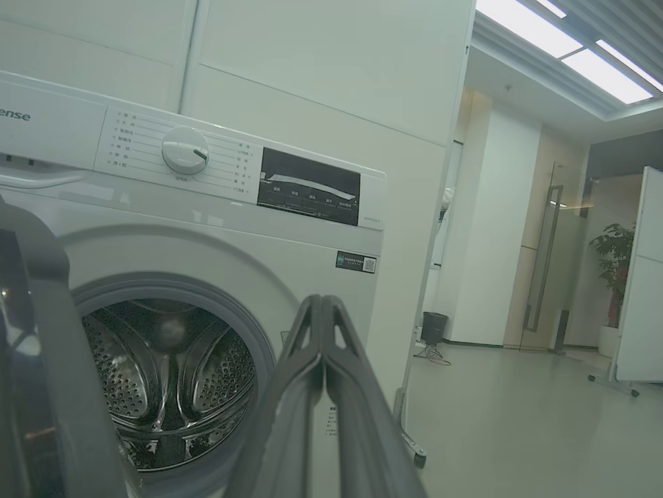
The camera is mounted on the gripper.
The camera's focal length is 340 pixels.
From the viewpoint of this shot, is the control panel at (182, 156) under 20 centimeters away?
nope
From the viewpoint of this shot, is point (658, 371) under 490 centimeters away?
yep
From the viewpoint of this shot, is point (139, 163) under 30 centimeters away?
nope
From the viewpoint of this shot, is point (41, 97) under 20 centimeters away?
nope
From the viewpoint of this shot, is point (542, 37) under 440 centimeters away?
yep
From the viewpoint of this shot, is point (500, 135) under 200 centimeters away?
nope
